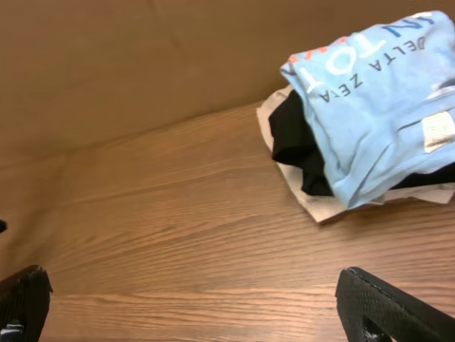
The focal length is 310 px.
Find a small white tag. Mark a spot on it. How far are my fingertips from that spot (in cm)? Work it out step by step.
Where the fingertips would meet: at (191, 282), depth ≈ 9.5 cm
Small white tag: at (438, 123), depth ≈ 31.9 cm
Forward = object depth - fingertip depth = 31.9 - 9.5 = 22.4 cm
Right of the fingertips ≈ 25.8 cm
Down from the fingertips ≈ -8.3 cm
Straight-line distance = sqrt(forward^2 + right^2 + down^2) = sqrt(22.4^2 + 25.8^2 + (-8.3)^2) = 35.2 cm
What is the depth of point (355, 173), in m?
0.360
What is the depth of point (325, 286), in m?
0.442
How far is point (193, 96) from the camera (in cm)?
64.8
